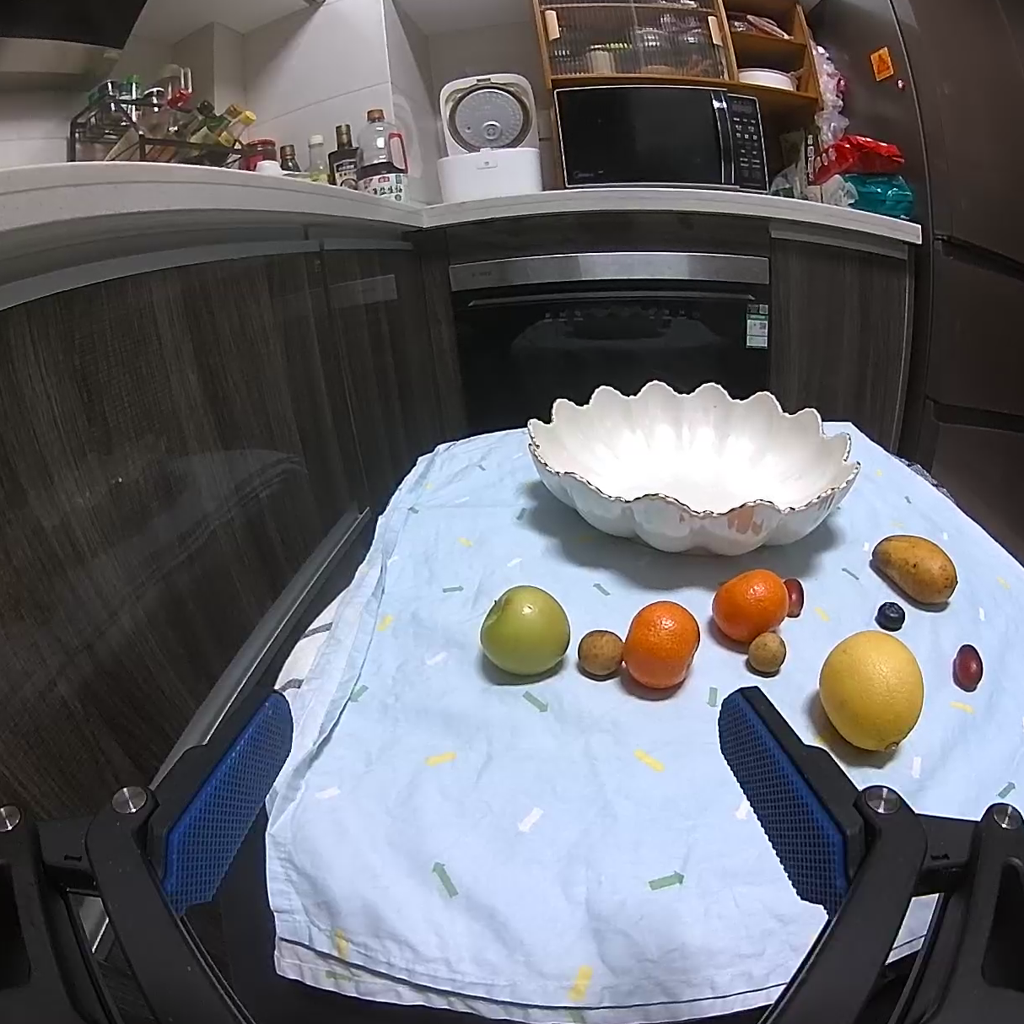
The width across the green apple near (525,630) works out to 4.7 centimeters.
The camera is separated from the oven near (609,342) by 87.8 centimeters.
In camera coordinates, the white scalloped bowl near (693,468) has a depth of 49.7 centimeters.
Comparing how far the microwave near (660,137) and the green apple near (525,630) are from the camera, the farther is the microwave.
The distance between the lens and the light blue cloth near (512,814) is 20.4 centimeters.
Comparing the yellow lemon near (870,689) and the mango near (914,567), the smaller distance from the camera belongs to the yellow lemon.
